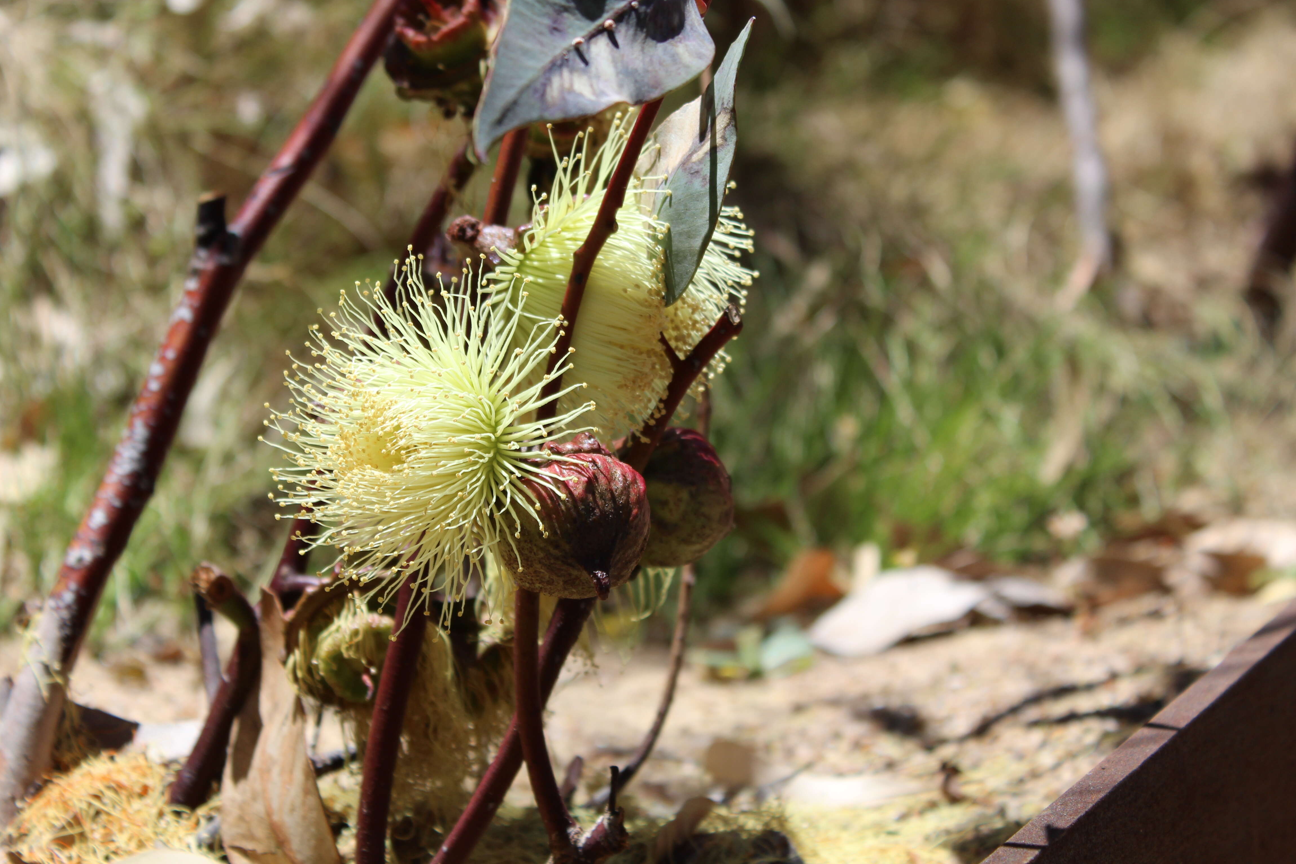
A string stretched from the spot at column 1274, row 675 to the thin red twig located at column 226, row 695 would measure twenty-eight centimetres.
The real-world distance between the lemon-flower gum blossom located at column 422, row 433 and the grey-green leaf located at column 695, row 169 is approximately seven centimetres.
From the camera, the thin red twig located at column 226, row 695 is more distant than the spot at column 388, row 323 by five centimetres.
Of the spot at column 1274, row 675 and the spot at column 580, row 467, the more remote from the camera is the spot at column 1274, row 675.
The distance from the camera to the lemon-flower gum blossom located at column 422, row 433 comes out to twenty-eight centimetres.
The photo places the grey-green leaf located at column 695, row 169 at a depth of twenty-eight centimetres.
The range from the camera to the spot at column 454, row 462 is twenty-eight centimetres.
